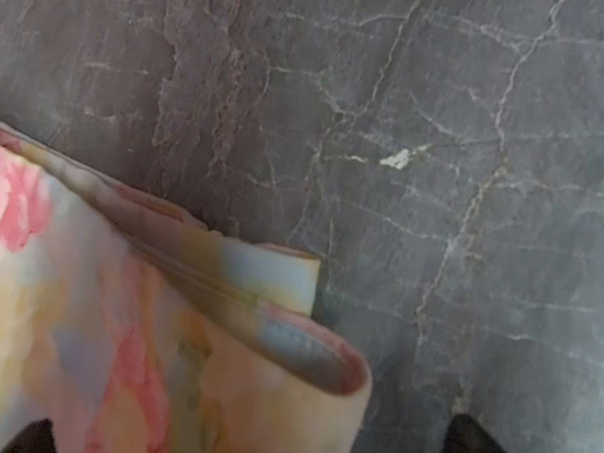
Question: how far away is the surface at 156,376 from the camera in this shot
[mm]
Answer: 122 mm.

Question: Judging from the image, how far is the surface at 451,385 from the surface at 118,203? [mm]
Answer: 97 mm.

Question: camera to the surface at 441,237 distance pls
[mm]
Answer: 131 mm.

